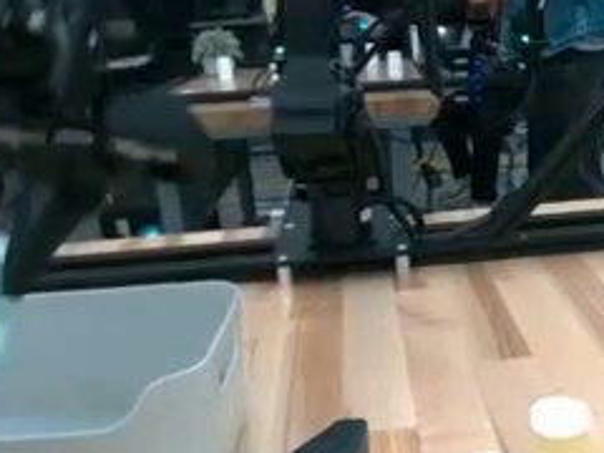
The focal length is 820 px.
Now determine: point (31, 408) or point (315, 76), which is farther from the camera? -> point (315, 76)
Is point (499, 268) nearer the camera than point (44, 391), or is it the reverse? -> point (44, 391)
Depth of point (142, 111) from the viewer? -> about 40.1 cm
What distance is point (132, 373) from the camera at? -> about 53.7 cm
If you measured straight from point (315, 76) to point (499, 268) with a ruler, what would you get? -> about 23.0 cm
